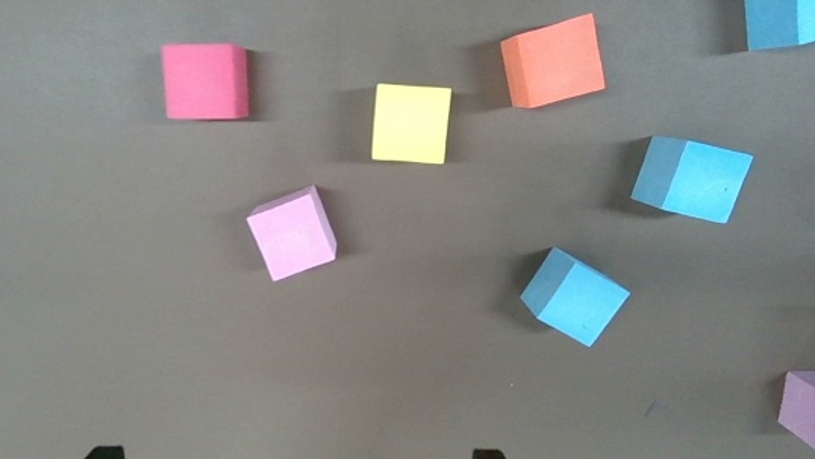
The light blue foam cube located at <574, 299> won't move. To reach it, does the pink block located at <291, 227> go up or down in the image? down
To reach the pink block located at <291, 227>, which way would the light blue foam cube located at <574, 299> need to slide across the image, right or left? left
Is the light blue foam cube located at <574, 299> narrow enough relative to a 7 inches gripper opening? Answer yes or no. yes
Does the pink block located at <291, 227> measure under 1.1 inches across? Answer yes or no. no
